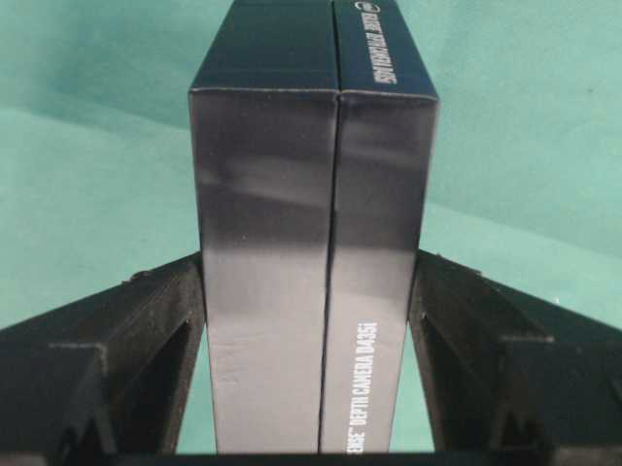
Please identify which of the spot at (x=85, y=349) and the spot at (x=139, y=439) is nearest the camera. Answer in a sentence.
Of the spot at (x=85, y=349) and the spot at (x=139, y=439), the shallower in depth is the spot at (x=85, y=349).
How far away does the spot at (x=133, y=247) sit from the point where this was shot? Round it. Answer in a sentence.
Seen from the camera, the spot at (x=133, y=247) lies at a depth of 31 cm.
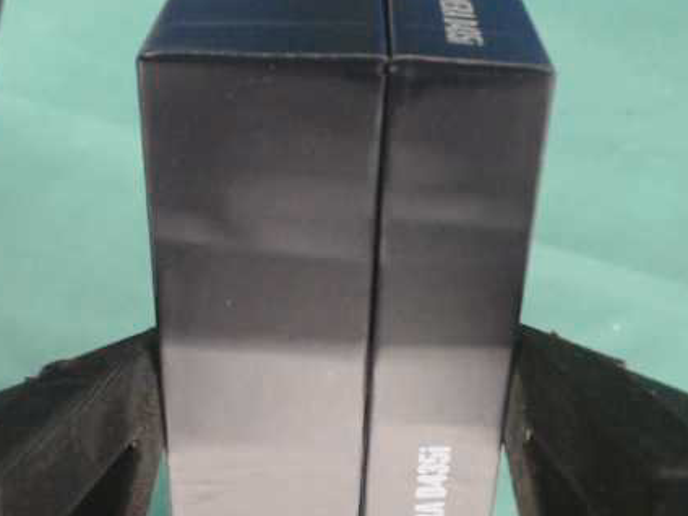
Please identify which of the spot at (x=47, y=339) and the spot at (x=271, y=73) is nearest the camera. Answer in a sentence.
Of the spot at (x=47, y=339) and the spot at (x=271, y=73), the shallower in depth is the spot at (x=271, y=73).
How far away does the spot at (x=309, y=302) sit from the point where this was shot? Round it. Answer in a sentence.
Seen from the camera, the spot at (x=309, y=302) lies at a depth of 14 cm.
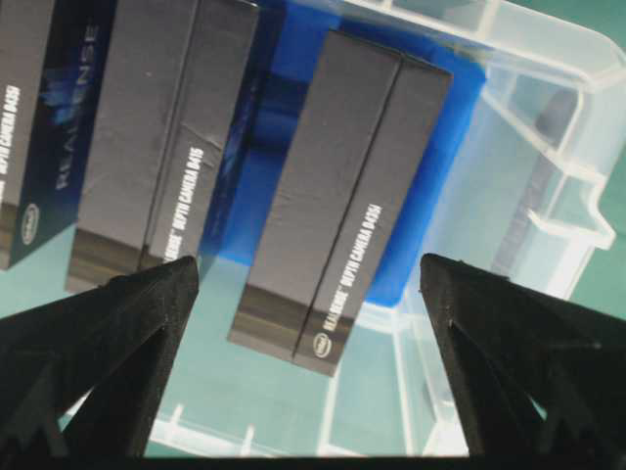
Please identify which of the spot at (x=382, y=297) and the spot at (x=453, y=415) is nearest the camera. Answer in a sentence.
Of the spot at (x=382, y=297) and the spot at (x=453, y=415), the shallower in depth is the spot at (x=453, y=415).
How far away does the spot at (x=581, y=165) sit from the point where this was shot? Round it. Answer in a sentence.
Seen from the camera, the spot at (x=581, y=165) lies at a depth of 20 cm.
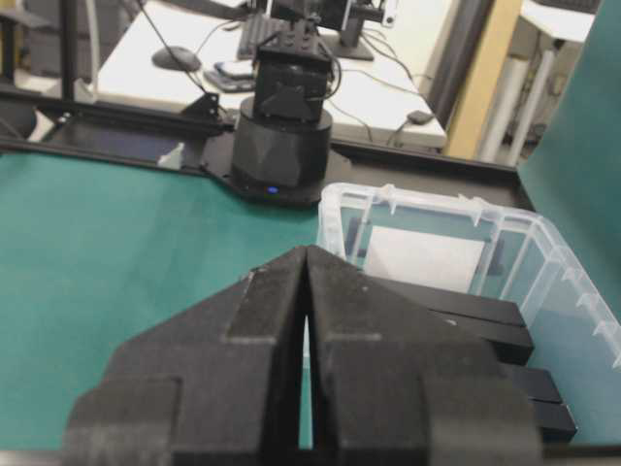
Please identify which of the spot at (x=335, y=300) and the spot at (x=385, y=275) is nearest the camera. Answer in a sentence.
Of the spot at (x=335, y=300) and the spot at (x=385, y=275), the shallower in depth is the spot at (x=335, y=300).
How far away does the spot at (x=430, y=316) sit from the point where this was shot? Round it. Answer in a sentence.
Seen from the camera, the spot at (x=430, y=316) lies at a depth of 11 cm.
